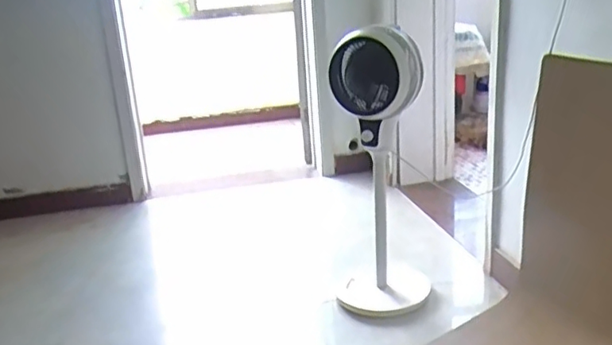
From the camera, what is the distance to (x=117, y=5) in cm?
138.1

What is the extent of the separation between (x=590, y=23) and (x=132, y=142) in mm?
1087

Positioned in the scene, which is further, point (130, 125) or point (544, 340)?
point (130, 125)

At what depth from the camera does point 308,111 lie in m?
2.057

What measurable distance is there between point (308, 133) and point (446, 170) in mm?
526

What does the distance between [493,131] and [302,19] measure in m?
0.700

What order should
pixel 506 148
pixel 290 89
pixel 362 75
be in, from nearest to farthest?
pixel 362 75
pixel 506 148
pixel 290 89

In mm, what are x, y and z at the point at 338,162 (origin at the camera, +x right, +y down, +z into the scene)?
(116, -36, 2151)

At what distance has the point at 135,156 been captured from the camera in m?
1.618

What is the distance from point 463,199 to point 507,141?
70.1 cm

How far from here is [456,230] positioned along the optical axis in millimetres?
2187

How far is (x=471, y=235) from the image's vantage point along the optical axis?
218.2cm

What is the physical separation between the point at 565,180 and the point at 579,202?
1.55 inches

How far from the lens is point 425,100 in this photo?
79.55 inches

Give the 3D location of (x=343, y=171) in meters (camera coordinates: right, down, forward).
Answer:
(0.138, -0.004, 2.181)

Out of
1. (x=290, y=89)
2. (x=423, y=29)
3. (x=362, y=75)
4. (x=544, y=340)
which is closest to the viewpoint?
(x=544, y=340)

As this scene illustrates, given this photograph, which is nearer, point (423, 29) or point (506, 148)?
point (506, 148)

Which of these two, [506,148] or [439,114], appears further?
[439,114]

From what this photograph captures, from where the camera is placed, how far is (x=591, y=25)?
113.4 centimetres

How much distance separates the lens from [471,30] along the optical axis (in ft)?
7.945

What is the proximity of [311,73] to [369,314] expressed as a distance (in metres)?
0.816

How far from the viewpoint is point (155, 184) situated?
2055mm

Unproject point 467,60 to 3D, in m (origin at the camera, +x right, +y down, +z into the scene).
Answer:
(0.671, -0.466, 2.477)
